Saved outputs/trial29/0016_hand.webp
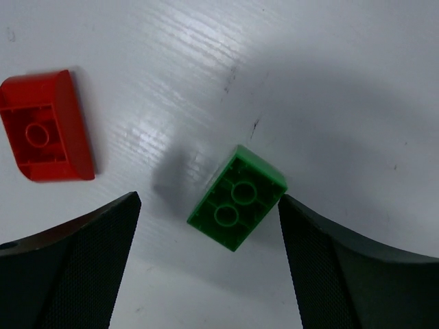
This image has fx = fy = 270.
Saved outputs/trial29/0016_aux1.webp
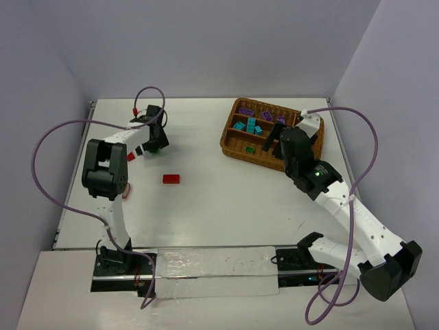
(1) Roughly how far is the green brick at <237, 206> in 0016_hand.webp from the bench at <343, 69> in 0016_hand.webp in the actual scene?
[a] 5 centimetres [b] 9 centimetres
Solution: b
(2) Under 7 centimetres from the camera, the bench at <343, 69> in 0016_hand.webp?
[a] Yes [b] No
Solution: b
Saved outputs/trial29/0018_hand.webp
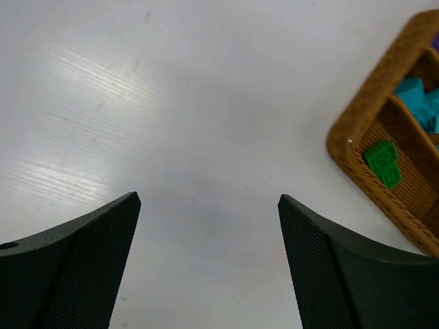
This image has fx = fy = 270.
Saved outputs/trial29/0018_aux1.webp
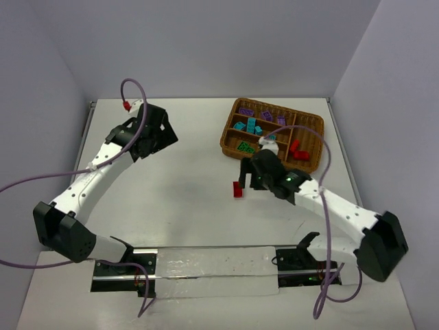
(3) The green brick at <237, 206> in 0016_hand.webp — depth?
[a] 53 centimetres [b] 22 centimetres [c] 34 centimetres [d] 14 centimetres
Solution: d
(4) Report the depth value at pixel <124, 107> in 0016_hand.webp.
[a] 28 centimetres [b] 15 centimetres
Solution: b
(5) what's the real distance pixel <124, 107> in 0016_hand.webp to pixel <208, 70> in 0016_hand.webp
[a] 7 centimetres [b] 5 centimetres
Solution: b
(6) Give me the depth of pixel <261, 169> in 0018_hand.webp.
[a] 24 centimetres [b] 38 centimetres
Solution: b
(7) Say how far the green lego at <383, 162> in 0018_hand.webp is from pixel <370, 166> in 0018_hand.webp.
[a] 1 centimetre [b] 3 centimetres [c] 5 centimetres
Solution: b
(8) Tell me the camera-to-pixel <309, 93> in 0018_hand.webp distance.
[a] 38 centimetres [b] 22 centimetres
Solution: a
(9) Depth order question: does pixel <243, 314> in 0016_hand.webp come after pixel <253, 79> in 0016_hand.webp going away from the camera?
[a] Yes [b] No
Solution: a
